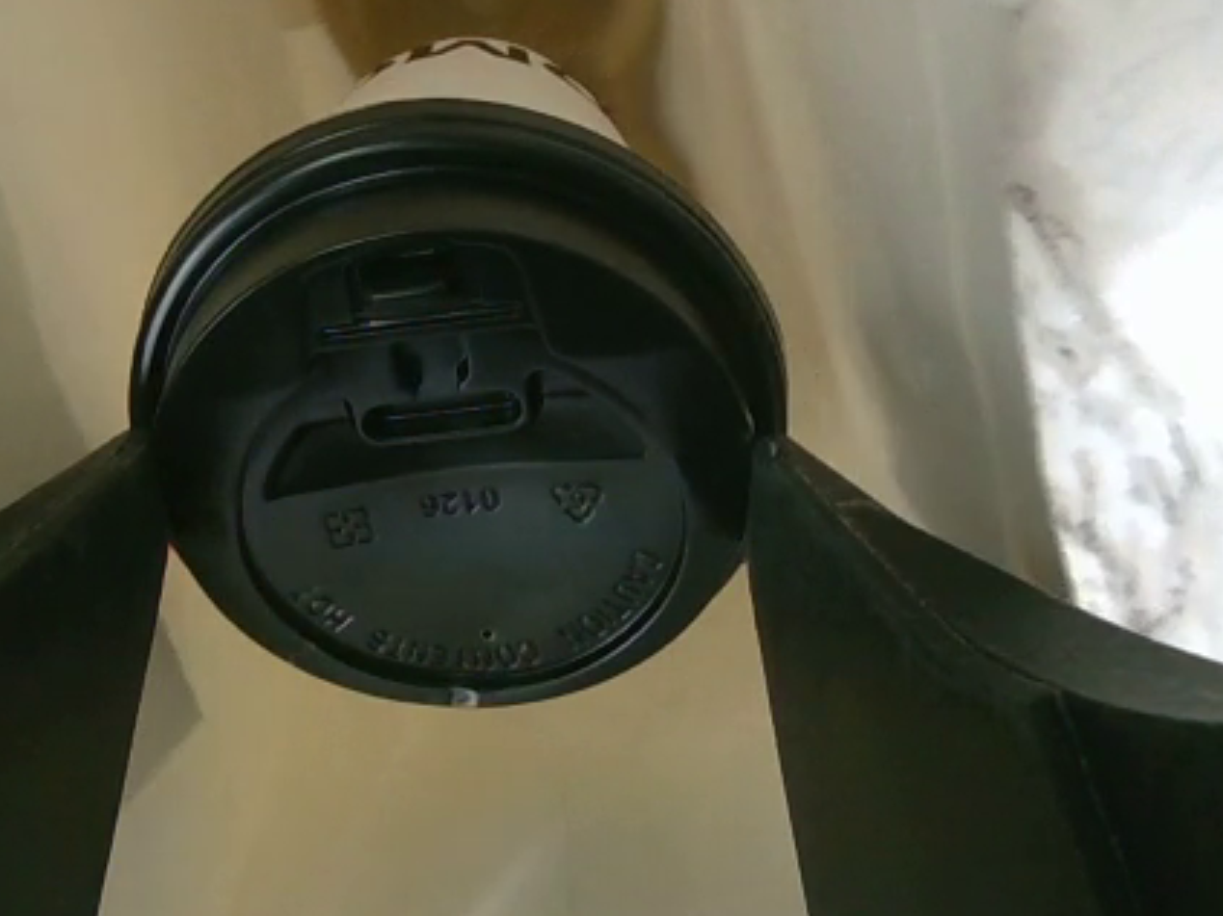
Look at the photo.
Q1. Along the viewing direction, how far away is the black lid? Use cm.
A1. That's 13.4 cm.

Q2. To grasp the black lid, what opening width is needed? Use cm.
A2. Just about 7.8 cm.

